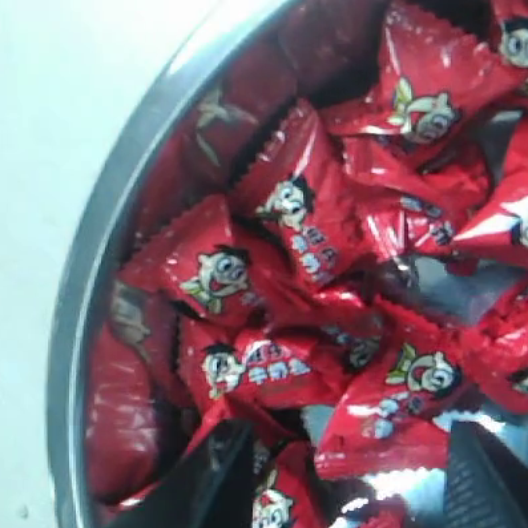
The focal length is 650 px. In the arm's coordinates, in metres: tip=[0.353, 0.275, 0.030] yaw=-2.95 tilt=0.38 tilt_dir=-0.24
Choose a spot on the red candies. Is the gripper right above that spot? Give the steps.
Red candies: pixel (399, 398)
Spot straight below the gripper: (377, 433)
Gap right in the picture ≈ 0.004 m
Gap up in the picture ≈ 0.007 m
Picture right, in the arm's axes = (cos(yaw), sin(yaw)) = (cos(-2.95), sin(-2.95)) = (-0.982, -0.190)
Picture up, in the arm's axes = (-sin(yaw), cos(yaw)) = (0.190, -0.982)
Move = gap right × picture right + gap up × picture up = 0.004 × (-0.982, -0.190) + 0.007 × (0.190, -0.982) = (-0.003, -0.008) m
New position = tip + move = (0.353, 0.275) + (-0.003, -0.008) = (0.350, 0.267) m
Length of the move = √((-0.003)² + (-0.008)²) = 0.009 m
Lined up (within 0.02 m)? 0.009 < 0.02, so yes
